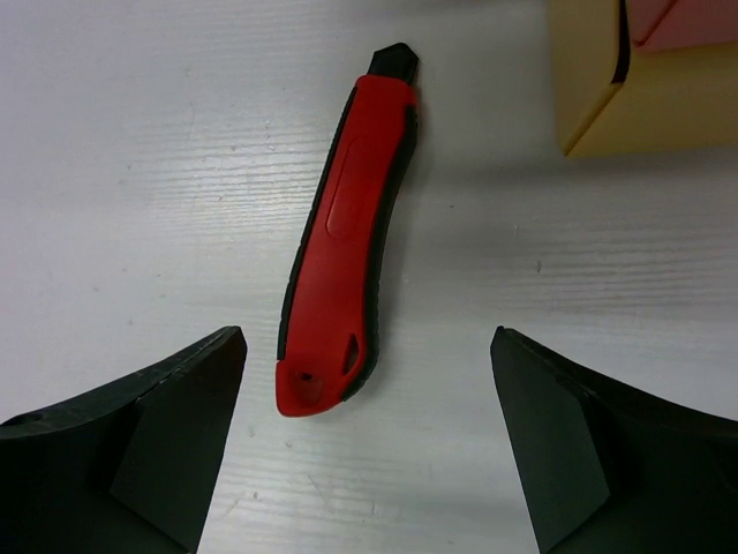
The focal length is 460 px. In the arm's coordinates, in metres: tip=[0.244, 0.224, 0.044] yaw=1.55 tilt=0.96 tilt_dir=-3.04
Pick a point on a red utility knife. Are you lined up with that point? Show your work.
Red utility knife: at (329, 337)
Going straight down, the gripper lands at: (378, 335)
Offset right in the image: about -0.018 m
Offset up in the image: about 0.000 m
Image right, in the arm's axes = (cos(yaw), sin(yaw)) = (cos(1.55), sin(1.55)) = (0.021, 1.000)
Image up, in the arm's axes = (-sin(yaw), cos(yaw)) = (-1.000, 0.021)
Move = offset right * image right + offset up * image up = -0.018 * (0.021, 1.000) + 0.000 * (-1.000, 0.021) = (0.000, -0.018) m
New position = tip + move = (0.244, 0.224) + (0.000, -0.018) = (0.244, 0.206) m
Length of the move = sqrt(0.000^2 + (-0.018)^2) = 0.018 m
Lined up (within 0.02 m)? 0.018 < 0.02, so yes
